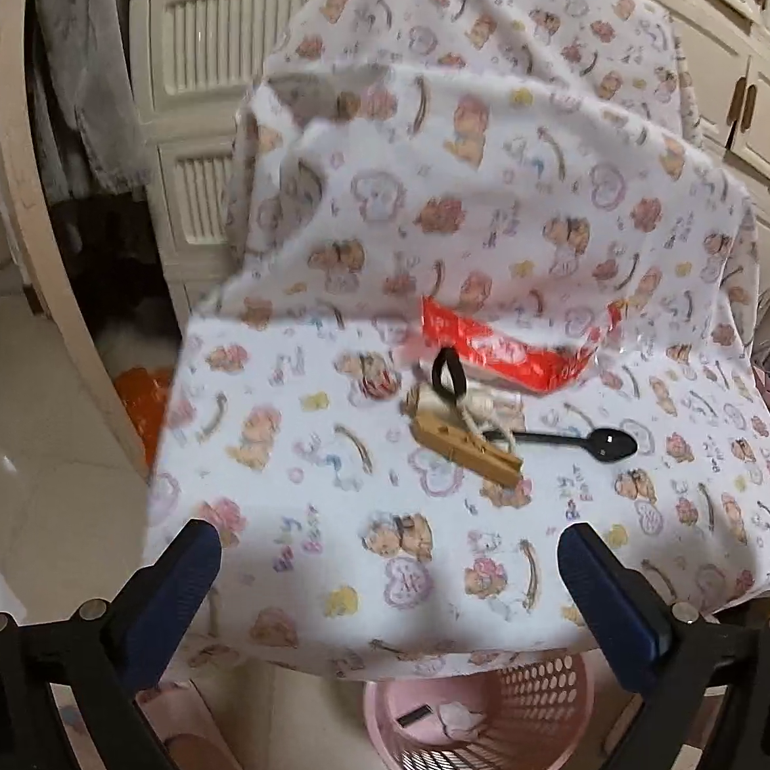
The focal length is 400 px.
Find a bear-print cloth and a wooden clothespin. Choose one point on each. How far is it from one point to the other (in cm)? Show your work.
Bear-print cloth: at (521, 198), depth ≈ 23.4 cm
Wooden clothespin: at (430, 430), depth ≈ 23.8 cm
Gap across the image ≈ 16.6 cm
Depth gap = 23.8 - 23.4 = 0.4 cm
Total distance = √(gap across the image² + depth gap²) = √(16.6² + 0.4²) = 16.6 cm
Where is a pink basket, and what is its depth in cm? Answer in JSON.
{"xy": [536, 709], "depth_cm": 36.8}
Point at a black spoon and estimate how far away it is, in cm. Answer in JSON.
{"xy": [609, 445], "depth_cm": 25.0}
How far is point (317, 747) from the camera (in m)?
0.41
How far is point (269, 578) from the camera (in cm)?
18.1
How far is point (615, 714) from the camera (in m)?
0.43
